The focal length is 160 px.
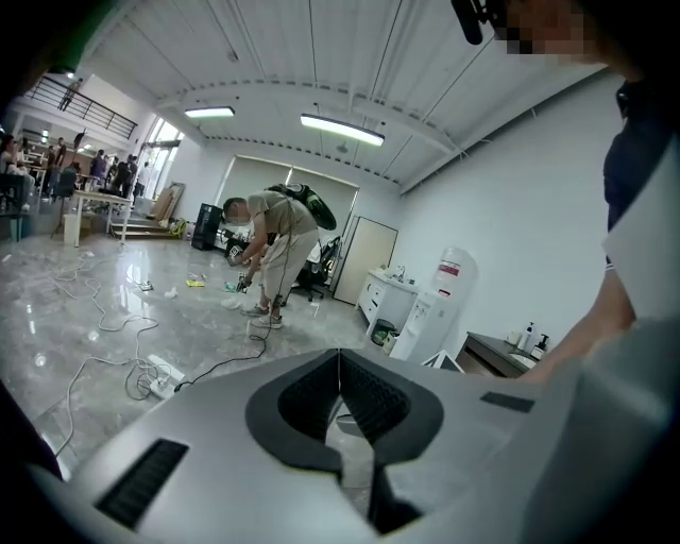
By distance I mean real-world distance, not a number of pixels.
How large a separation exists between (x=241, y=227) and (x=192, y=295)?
2475 millimetres

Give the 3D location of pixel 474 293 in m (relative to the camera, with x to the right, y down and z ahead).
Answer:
(1.205, 0.204, 1.188)

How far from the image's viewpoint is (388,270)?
9.418ft

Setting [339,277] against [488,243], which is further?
[339,277]

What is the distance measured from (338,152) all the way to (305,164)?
3.022ft

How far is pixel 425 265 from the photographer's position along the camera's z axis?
7.023 ft

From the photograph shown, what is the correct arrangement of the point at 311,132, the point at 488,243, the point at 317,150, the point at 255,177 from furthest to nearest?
the point at 255,177
the point at 317,150
the point at 311,132
the point at 488,243

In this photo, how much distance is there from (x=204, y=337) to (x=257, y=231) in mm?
962

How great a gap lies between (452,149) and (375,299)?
242.1 cm

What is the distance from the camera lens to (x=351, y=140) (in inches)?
99.62

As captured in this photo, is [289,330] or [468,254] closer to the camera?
[468,254]

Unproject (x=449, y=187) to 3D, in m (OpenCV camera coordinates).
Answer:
(1.614, -1.229, 1.931)

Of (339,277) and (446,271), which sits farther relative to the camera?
(339,277)

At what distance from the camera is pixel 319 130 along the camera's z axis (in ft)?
7.980

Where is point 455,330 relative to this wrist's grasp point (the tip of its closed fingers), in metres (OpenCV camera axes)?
(1.060, 0.502, 1.142)

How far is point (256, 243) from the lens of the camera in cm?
119.7

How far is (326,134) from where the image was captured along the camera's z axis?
2.518m

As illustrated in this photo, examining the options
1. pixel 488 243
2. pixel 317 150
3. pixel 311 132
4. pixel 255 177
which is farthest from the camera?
pixel 255 177

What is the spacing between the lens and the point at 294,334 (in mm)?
1574

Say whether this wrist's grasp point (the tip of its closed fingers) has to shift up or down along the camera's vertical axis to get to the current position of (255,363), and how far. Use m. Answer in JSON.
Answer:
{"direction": "down", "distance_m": 0.623}

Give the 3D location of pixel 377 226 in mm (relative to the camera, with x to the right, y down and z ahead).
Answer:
(841, -986, 3448)

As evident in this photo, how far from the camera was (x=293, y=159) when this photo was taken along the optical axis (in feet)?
11.324

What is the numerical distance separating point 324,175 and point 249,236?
2342 millimetres

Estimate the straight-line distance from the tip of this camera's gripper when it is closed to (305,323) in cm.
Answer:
190.2

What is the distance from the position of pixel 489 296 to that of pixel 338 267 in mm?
2894

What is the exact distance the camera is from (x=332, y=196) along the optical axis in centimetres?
373.6

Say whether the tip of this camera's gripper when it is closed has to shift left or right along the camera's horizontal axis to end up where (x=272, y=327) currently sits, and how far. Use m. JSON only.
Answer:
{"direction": "left", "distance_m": 0.694}
